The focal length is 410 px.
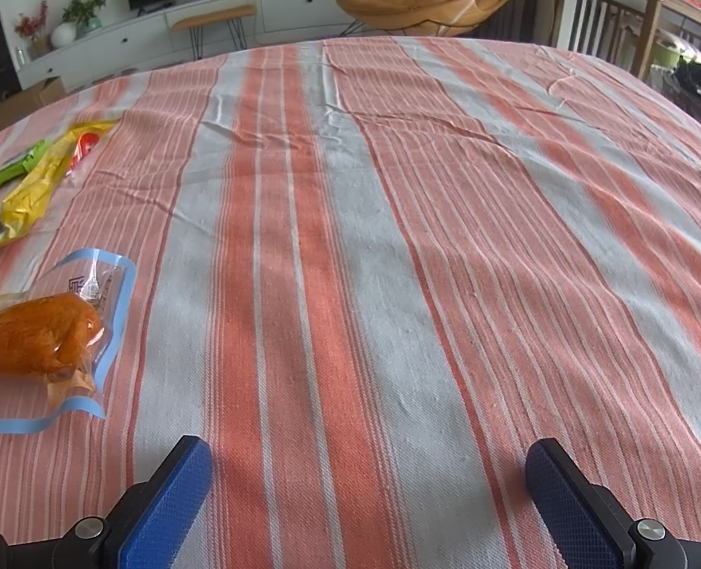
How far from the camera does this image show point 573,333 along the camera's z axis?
135 mm

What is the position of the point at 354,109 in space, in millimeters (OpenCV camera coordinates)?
(2, -121, 267)

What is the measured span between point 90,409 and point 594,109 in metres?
0.40

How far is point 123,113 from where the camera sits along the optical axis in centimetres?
30.6

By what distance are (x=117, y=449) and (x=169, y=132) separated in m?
0.23

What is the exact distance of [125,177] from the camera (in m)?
0.23

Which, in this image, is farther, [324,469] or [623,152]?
[623,152]

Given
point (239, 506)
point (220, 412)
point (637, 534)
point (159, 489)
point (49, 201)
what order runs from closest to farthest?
point (637, 534)
point (159, 489)
point (239, 506)
point (220, 412)
point (49, 201)

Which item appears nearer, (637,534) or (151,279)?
(637,534)

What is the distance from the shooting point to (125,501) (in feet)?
0.24

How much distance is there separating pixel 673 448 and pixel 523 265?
92mm

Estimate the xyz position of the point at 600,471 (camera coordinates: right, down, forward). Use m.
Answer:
(0.076, 0.055, 0.099)

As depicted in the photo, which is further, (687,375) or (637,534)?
(687,375)

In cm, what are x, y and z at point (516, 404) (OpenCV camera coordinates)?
(5.2, 3.7, 11.8)

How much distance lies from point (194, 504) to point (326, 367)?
0.196 ft

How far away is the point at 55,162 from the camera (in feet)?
0.76

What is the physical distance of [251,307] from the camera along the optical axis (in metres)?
0.15

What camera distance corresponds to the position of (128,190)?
0.704 ft

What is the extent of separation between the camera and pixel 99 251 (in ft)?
0.51

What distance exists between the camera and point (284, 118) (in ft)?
0.86

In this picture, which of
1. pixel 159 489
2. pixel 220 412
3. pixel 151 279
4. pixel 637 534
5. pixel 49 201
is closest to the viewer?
pixel 637 534

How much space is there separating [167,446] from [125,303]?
6.9cm

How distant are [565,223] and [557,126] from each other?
0.413ft
